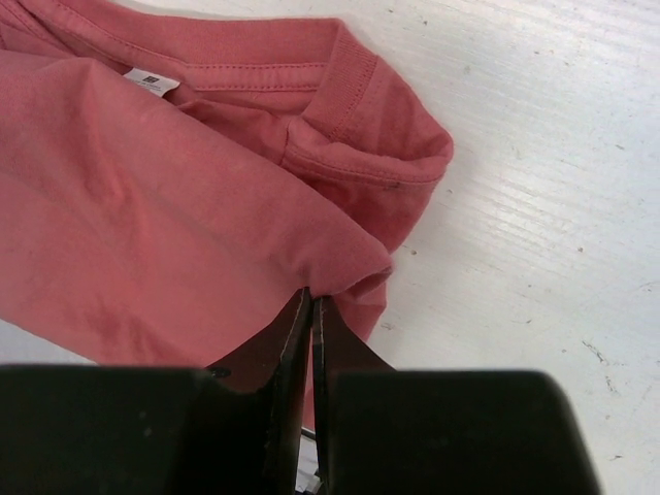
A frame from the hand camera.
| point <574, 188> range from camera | 16.7 centimeters |
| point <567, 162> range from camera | 16.3 centimeters |
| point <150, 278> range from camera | 21.0 centimeters |
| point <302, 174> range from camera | 17.6 centimeters |
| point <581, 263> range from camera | 18.1 centimeters |
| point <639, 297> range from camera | 18.2 centimeters |
